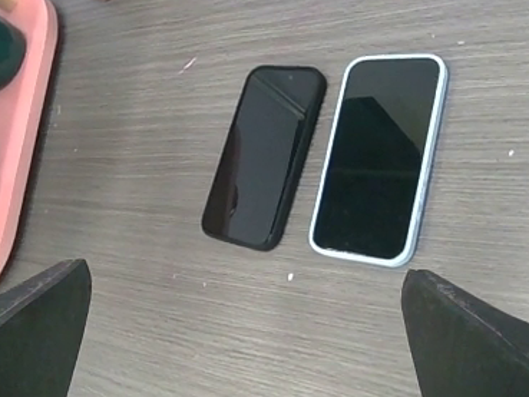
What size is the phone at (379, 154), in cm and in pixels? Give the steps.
True size ≈ 15.1 cm
Edge pixels: (358, 260), (399, 55)
Size in the image = √((399 − 358)² + (260 − 55)²) = 209 px
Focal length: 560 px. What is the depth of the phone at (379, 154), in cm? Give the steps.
Depth = focal length × true size / size in the image = 560 × 15.1 / 209 = 40.5 cm
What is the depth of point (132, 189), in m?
0.535
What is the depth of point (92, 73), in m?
0.613
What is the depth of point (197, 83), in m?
0.522
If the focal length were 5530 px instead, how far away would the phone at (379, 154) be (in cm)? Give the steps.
Depth = focal length × true size / size in the image = 5530 × 15.1 / 209 = 399.5 cm
